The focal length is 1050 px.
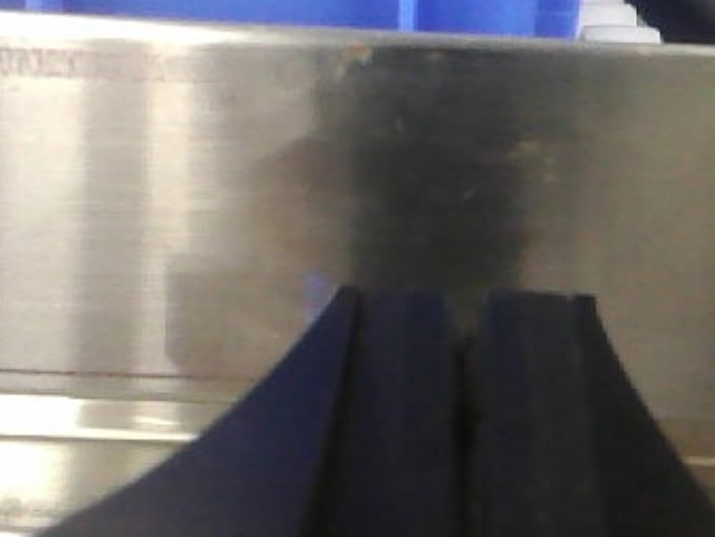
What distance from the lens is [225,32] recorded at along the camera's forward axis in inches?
6.47

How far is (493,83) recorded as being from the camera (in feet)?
0.532

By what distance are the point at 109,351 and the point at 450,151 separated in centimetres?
6.9

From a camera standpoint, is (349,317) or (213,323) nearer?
(349,317)

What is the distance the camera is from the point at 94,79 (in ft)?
0.549

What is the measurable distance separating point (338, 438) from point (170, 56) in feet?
0.294

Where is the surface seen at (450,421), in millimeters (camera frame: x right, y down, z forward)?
(8, 13, 91)

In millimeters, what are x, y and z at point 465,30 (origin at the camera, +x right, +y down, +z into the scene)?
(19, -41, 179)

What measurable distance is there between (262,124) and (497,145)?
3.7 centimetres

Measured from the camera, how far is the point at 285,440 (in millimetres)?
86

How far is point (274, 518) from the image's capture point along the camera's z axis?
74 millimetres

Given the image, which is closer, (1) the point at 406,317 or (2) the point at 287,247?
(1) the point at 406,317

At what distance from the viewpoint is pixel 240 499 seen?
77 millimetres

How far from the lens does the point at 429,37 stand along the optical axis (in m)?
0.176

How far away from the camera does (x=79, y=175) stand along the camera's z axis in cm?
17.0

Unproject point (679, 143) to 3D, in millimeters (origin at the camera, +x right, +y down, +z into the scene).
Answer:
(51, -20, 163)

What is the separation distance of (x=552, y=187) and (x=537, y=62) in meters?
0.021

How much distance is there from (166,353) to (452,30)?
0.075 m

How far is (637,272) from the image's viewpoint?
6.75 inches

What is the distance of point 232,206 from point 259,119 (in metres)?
0.016
